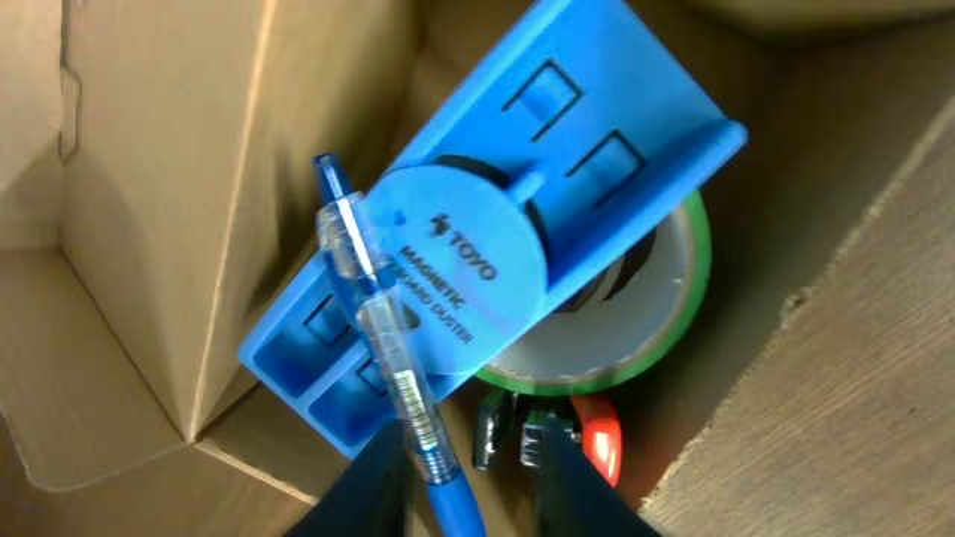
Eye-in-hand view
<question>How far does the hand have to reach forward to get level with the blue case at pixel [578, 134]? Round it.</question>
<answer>0.05 metres.</answer>
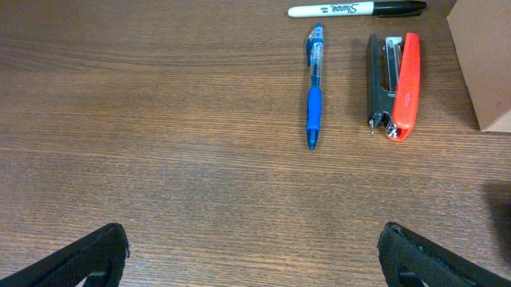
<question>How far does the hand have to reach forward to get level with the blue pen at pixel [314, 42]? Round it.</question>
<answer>0.20 metres.</answer>
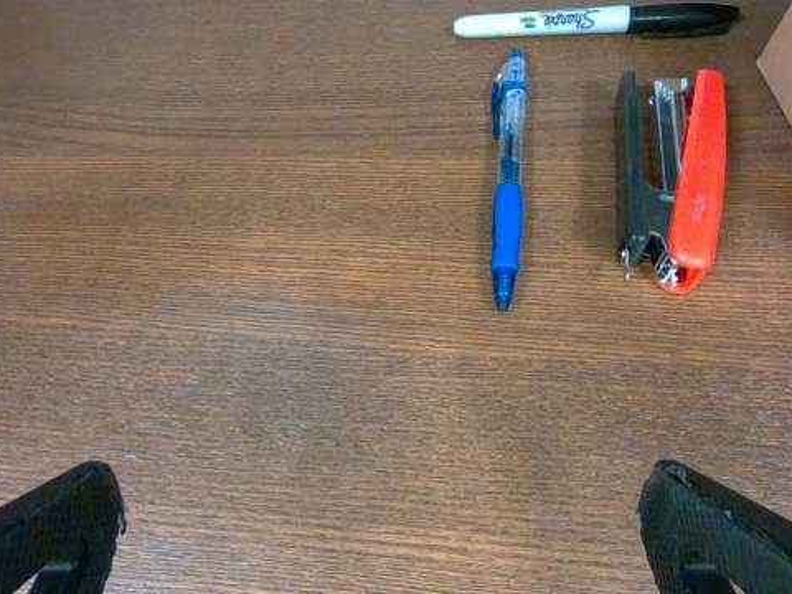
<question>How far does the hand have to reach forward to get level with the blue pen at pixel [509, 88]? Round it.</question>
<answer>0.20 metres.</answer>
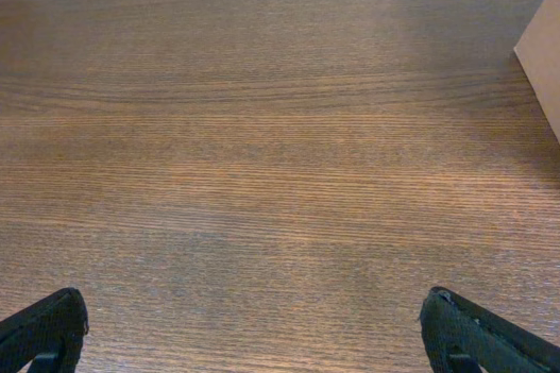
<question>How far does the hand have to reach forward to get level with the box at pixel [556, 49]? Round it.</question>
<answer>0.15 metres.</answer>
